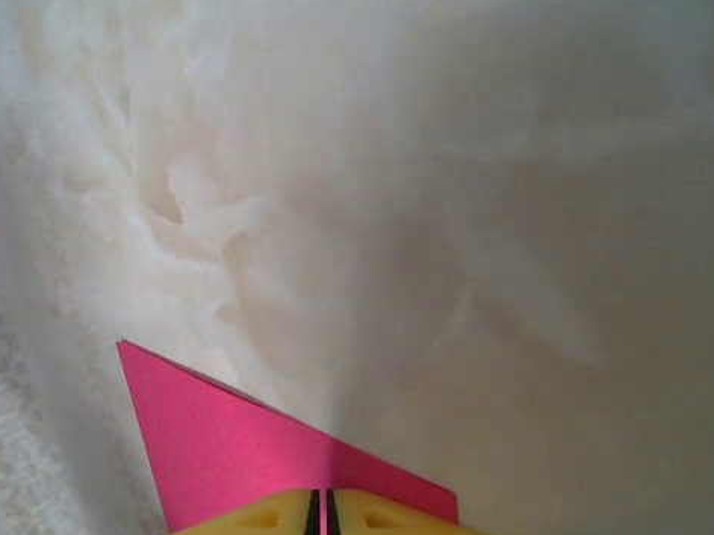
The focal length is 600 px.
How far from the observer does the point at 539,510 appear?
66 mm

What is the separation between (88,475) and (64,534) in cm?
9.7

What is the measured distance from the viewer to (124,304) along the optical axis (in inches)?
5.10

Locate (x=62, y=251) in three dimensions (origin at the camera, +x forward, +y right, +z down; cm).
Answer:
(14.7, -7.5, -0.4)

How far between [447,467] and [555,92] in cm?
4.6

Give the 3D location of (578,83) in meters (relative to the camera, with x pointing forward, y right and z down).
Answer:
(0.050, 0.018, -0.015)

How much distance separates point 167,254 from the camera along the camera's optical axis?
0.108 meters

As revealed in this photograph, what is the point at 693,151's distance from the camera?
0.046m

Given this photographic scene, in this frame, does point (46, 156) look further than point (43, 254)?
No

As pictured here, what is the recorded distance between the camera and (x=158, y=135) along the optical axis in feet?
0.320

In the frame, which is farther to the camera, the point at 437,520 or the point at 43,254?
the point at 43,254

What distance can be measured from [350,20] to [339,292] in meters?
0.033

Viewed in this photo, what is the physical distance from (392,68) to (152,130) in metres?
0.053

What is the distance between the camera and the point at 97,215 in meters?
0.125

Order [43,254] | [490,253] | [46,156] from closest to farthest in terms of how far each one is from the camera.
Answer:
[490,253]
[46,156]
[43,254]

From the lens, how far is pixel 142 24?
9.1 cm

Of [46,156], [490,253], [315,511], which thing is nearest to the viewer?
[490,253]

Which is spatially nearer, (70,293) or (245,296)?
(245,296)

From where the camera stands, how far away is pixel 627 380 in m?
0.055

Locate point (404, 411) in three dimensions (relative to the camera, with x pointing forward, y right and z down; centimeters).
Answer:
(7.6, 0.6, 1.9)

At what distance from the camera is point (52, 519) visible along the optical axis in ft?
0.910

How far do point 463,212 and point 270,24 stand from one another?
0.110 ft

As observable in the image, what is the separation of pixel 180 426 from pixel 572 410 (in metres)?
0.094
